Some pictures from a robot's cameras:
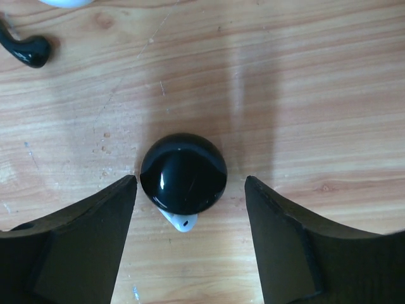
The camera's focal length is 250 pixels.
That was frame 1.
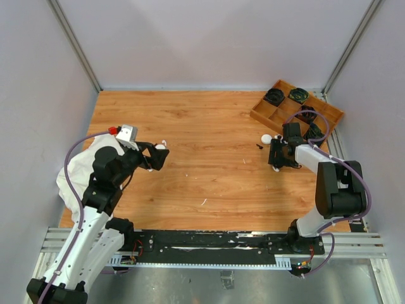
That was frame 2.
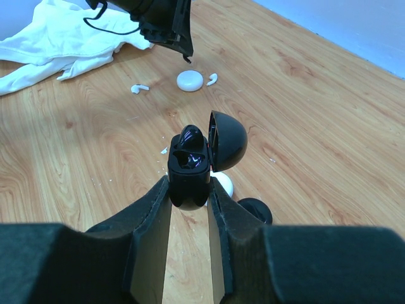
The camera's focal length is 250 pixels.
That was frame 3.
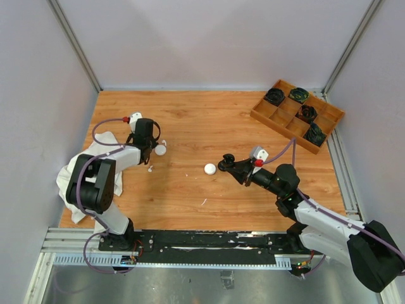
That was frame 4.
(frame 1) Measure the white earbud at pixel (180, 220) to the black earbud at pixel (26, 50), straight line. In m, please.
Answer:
0.123 m
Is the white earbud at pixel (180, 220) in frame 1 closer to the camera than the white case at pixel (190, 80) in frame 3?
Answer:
yes
